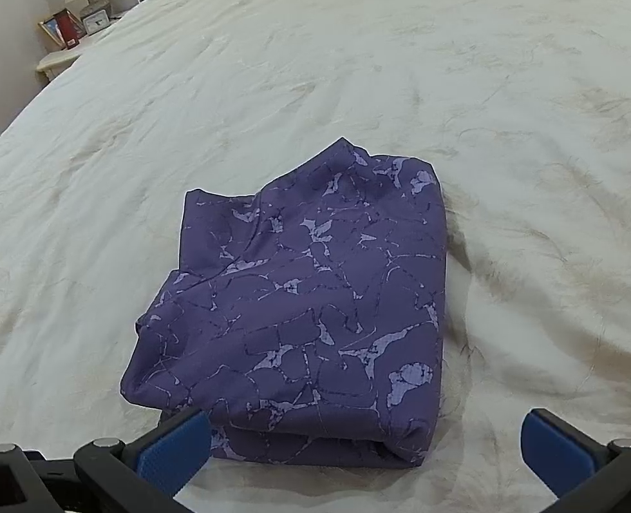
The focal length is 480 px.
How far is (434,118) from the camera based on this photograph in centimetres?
58.5

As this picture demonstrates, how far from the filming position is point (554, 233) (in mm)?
401

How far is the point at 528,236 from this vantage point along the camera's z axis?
40.5cm

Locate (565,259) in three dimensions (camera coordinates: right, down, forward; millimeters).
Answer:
(219, -1, 379)

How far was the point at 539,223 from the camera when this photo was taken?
0.414 m

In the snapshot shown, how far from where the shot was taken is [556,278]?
1.212 feet

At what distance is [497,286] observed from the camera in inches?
15.01

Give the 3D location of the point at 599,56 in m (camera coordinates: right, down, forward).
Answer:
(0.420, -0.323, 0.591)

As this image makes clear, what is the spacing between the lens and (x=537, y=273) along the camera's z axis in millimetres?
377

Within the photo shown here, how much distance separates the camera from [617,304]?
333mm

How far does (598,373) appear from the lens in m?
0.302

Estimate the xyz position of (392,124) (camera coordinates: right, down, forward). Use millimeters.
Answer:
(97, -173, 600)

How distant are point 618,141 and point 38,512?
22.86 inches
